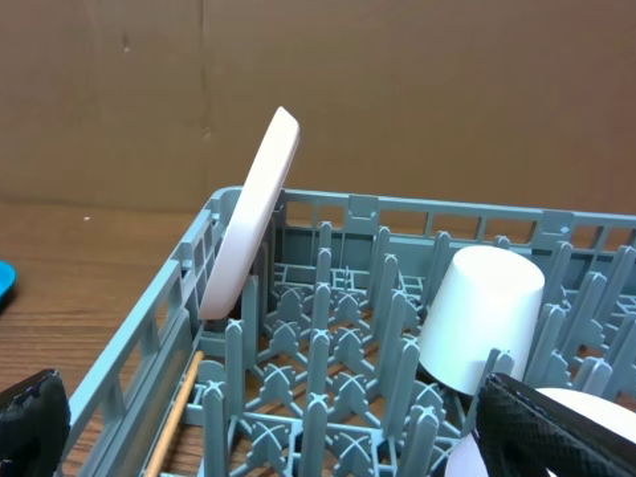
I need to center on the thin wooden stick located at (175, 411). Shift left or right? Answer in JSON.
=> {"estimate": "left"}
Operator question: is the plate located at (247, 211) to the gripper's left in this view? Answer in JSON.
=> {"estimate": true}
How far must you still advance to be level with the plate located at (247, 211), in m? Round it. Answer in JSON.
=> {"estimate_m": 0.18}
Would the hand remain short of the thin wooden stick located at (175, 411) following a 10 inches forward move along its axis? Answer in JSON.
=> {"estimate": false}
